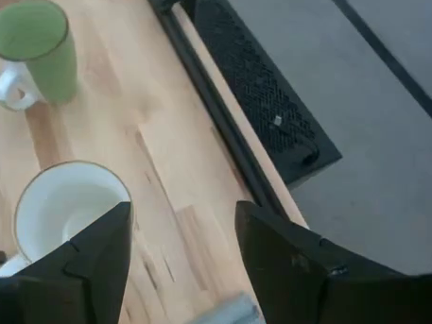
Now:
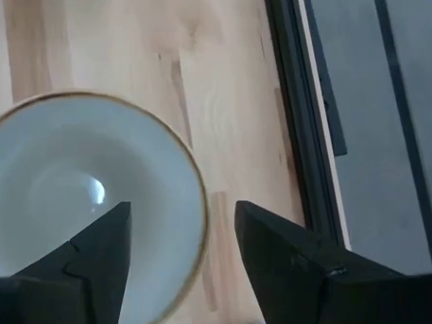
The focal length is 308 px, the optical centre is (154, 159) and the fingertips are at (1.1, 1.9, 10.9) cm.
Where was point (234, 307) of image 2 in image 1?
[220, 286]
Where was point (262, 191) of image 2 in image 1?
[217, 198]
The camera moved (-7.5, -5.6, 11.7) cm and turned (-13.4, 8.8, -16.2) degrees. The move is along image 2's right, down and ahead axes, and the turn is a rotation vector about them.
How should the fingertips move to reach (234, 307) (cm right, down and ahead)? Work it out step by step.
In image 1: (220, 286)
Lens distortion: small
Without the rotation = (220, 286) rotated by (13.4, -8.8, 16.2) degrees = (144, 213)
Parallax in y = 213 - 307 = -94 px
Pixels from centre = 213 - 159 = 54 px
Depth = (focal length * move down - pixels from centre * move ahead) / parallax = (308 * (-5.6) - 54 * 11.7) / (-94) = (-1724.8 - 631.8) / (-94) = -2356.6 / (-94) = 25.1 cm
Right of the camera = (x - centre x) * depth / focal length = (234 - 154) * 25.1 / 308 = 6.5 cm
Down from the camera = (y - centre y) * depth / focal length = (307 - 159) * 25.1 / 308 = 12.1 cm
Offset = (right, down, depth) - fingertips = (6.5, 12.1, 25.1) - (1.1, 1.9, 10.9) = (5.4, 10.2, 14.2) cm
Between the fingers? no
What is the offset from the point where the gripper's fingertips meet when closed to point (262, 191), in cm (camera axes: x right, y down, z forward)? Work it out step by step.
In image 1: (217, 198)
Lens distortion: small
Without the rotation = (217, 198) rotated by (13.4, -8.8, 16.2) degrees = (166, 135)
Parallax in x = 166 - 262 = -96 px
Pixels from centre = 166 - 154 = 12 px
Depth = (focal length * move right - pixels from centre * move ahead) / parallax = (308 * (-7.5) - 12 * 11.7) / (-96) = (-2310 - 140.4) / (-96) = -2450.4 / (-96) = 25.5 cm
Right of the camera = (x - centre x) * depth / focal length = (262 - 154) * 25.5 / 308 = 8.9 cm
Down from the camera = (y - centre y) * depth / focal length = (191 - 159) * 25.5 / 308 = 2.6 cm
Offset = (right, down, depth) - fingertips = (8.9, 2.6, 25.5) - (1.1, 1.9, 10.9) = (7.8, 0.7, 14.6) cm
Between the fingers? no
